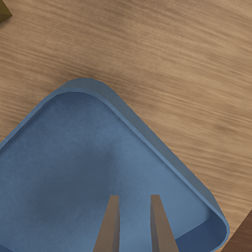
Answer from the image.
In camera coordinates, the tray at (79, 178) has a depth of 20.5 cm.
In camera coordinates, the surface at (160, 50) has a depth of 15.8 cm.
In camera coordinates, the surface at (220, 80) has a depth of 16.7 cm.
